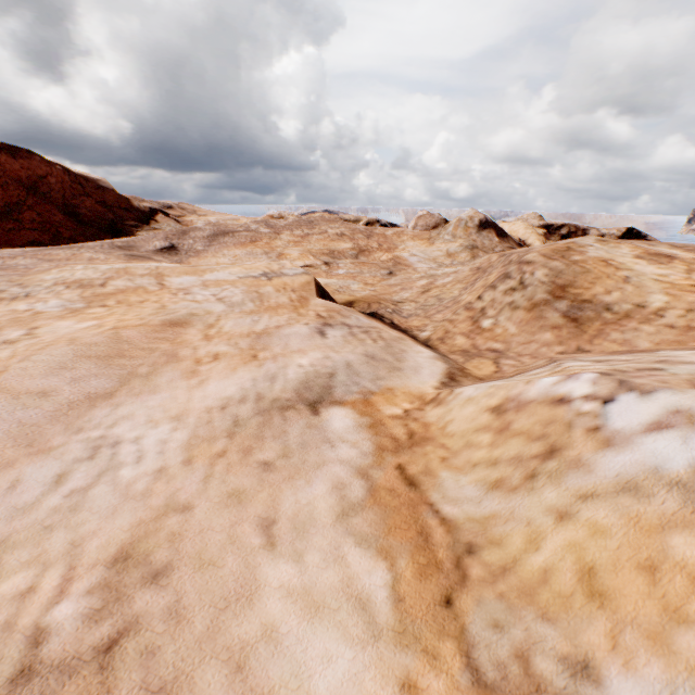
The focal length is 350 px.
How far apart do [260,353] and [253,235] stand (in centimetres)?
1626

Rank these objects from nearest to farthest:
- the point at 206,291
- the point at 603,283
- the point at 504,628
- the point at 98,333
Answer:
the point at 504,628 < the point at 98,333 < the point at 603,283 < the point at 206,291

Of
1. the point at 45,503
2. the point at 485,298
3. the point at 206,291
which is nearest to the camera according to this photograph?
the point at 45,503

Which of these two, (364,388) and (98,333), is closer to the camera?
(364,388)

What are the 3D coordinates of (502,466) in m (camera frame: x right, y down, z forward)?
(1.19, 0.92, 2.68)

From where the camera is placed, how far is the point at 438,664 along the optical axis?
175 cm

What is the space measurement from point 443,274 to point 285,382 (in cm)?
1161

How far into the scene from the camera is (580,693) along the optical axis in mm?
1650

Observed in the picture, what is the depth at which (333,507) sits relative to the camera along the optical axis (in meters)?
2.54

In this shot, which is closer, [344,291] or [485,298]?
[485,298]

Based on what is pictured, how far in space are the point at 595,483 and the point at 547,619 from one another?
2.79 feet

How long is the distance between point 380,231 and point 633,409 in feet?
80.3

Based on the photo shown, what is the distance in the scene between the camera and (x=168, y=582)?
2.04 m

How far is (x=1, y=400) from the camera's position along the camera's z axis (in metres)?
3.48

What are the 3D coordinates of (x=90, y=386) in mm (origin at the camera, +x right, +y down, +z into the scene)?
(-2881, 432, 3898)

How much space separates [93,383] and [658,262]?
8.70 metres

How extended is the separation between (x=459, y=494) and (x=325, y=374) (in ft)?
7.31

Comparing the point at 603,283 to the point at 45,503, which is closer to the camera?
the point at 45,503

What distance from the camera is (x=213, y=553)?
2.23 m

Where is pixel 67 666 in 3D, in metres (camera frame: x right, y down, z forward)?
(-1.34, 1.53, 1.67)

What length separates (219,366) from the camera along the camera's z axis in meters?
4.39

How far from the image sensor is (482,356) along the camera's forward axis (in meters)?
5.47

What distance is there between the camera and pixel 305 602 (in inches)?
81.0
